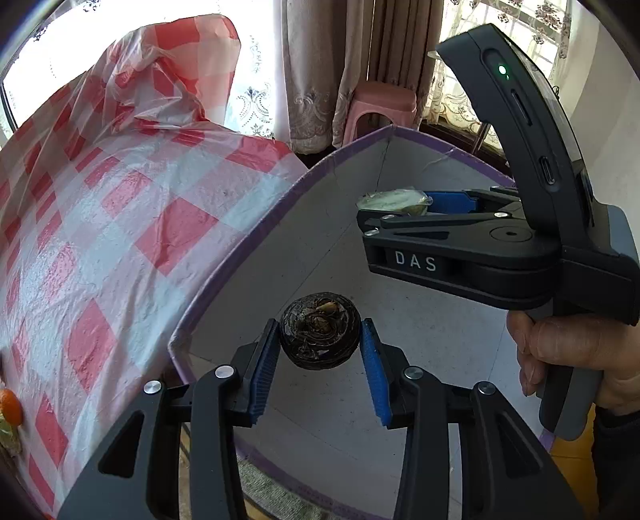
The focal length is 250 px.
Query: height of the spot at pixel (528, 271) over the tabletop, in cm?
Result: Its height is 8 centimeters.
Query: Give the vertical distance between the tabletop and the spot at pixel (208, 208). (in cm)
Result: It's 0 centimeters up.
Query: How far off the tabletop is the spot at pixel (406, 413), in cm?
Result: It's 5 centimeters up.
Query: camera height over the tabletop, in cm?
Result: The camera is at 13 centimeters.
